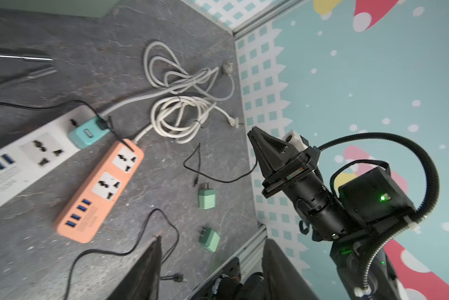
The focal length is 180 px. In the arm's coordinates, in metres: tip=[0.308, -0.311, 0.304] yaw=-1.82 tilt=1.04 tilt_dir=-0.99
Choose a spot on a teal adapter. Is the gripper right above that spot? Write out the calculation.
Teal adapter: at (86, 135)
Where the gripper would land: (77, 216)
Gap right in the picture ≈ -0.014 m, ignoring height (the point only appears right of the landing spot because of the viewpoint)
Gap up in the picture ≈ 0.100 m
Picture right, in the arm's axes = (cos(yaw), sin(yaw)) = (cos(-1.82), sin(-1.82)) = (-0.247, -0.969)
Picture up, in the arm's axes = (-sin(yaw), cos(yaw)) = (0.969, -0.247)
Move = gap right × picture right + gap up × picture up = -0.014 × (-0.247, -0.969) + 0.100 × (0.969, -0.247) = (0.100, -0.011) m
Target = tip + move = (0.308, -0.311) + (0.100, -0.011) = (0.408, -0.322) m
Length of the move = √(0.100² + (-0.011)²) = 0.101 m
Lined up (within 0.02 m)? 0.101 ≥ 0.02, so no
